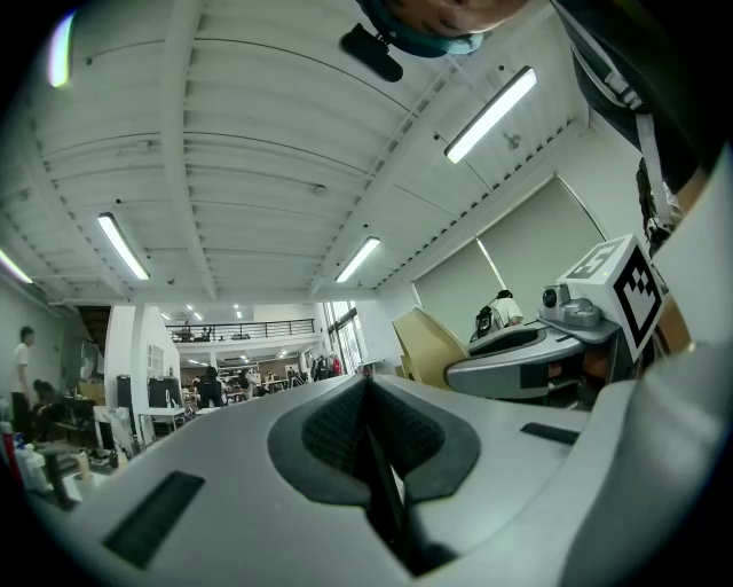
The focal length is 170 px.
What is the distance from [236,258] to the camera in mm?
2284

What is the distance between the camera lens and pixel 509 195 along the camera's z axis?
207.6 centimetres

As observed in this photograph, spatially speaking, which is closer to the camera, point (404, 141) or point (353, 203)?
point (404, 141)

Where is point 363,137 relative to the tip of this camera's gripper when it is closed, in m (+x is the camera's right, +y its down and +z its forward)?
(-0.040, -1.492, 1.197)

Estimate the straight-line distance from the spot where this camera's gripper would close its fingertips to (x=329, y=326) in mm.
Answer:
4926

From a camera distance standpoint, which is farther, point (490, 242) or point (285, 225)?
point (490, 242)

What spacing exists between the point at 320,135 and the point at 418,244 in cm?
262.8

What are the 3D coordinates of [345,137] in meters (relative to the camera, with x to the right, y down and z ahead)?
(-0.199, -1.405, 1.270)

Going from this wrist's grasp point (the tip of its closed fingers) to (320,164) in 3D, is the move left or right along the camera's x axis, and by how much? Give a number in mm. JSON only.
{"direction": "left", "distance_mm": 475}

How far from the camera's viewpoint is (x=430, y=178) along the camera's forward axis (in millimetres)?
1922

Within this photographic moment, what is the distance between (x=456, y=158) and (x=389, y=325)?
3576mm

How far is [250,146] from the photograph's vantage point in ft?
3.495

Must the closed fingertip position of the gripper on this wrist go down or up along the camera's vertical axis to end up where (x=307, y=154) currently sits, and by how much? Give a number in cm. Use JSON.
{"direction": "up", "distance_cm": 133.1}

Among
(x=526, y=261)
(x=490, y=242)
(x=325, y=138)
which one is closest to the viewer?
(x=325, y=138)

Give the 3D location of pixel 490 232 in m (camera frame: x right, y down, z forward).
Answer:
(2.174, -1.014, 2.568)

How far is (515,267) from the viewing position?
229.0 cm

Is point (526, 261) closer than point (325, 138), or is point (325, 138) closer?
point (325, 138)

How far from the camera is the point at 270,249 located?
237.8 cm

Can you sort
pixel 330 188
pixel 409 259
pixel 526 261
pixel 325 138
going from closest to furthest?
pixel 325 138, pixel 330 188, pixel 526 261, pixel 409 259

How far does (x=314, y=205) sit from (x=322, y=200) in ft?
0.420

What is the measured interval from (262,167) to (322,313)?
402.2cm

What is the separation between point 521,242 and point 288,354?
5736 millimetres

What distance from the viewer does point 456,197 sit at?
232.4 centimetres

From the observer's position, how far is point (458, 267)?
10.322 feet

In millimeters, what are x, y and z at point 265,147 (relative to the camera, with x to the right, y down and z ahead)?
(-899, -1259, 1127)

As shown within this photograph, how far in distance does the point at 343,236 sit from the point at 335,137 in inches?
54.28

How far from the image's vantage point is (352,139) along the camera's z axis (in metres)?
1.304
